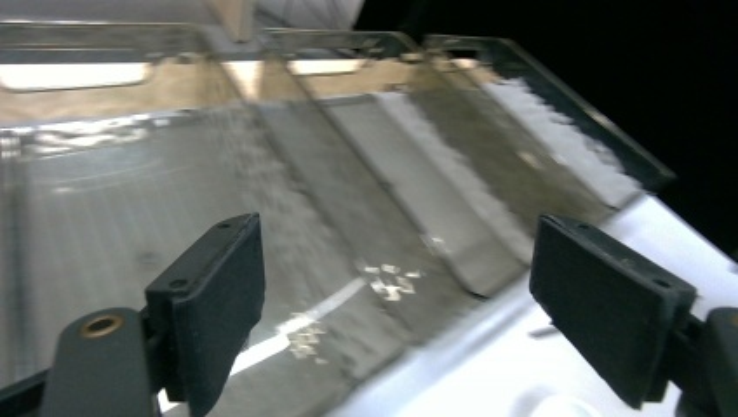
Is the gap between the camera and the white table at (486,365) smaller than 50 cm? Yep
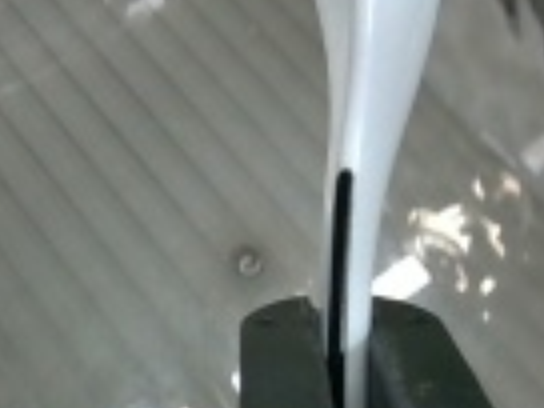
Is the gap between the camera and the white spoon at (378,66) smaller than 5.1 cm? Nope
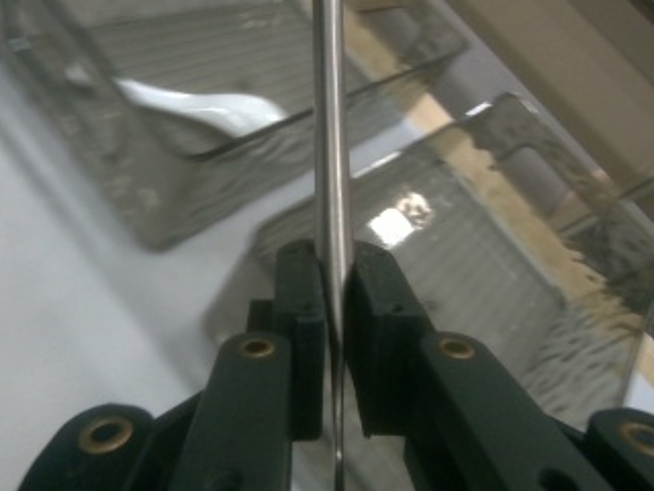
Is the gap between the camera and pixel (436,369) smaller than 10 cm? Yep
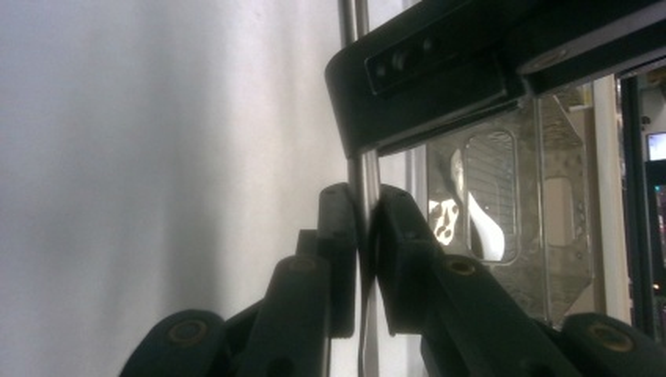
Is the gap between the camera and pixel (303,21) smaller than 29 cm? Yep
